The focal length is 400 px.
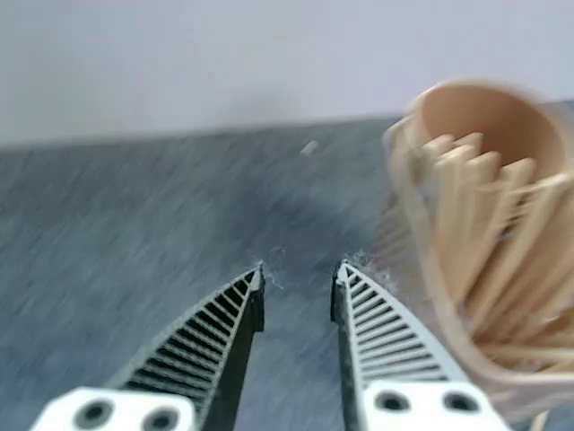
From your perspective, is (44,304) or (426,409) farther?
(44,304)

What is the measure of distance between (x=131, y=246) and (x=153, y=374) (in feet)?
1.00

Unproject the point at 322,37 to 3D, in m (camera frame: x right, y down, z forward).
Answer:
(0.036, -0.175, 0.400)

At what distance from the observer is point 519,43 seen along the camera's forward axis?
17.00 inches

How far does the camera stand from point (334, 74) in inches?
17.06

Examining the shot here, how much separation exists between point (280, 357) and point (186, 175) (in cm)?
21.7

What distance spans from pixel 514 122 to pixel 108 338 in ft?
1.02

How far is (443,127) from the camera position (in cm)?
22.6

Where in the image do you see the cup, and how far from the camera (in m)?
[475, 108], 0.217 m

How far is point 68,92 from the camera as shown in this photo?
0.41m

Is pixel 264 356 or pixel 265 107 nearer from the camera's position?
pixel 264 356

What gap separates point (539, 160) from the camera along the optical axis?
0.20 m

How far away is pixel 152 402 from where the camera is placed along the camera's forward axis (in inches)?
2.92

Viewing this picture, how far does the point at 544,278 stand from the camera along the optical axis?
180 mm

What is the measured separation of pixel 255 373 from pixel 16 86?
36.4 centimetres

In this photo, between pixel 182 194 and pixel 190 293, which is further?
pixel 182 194

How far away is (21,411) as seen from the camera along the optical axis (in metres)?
0.28

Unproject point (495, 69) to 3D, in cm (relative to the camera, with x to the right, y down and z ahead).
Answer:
(23.3, -16.3, 45.3)
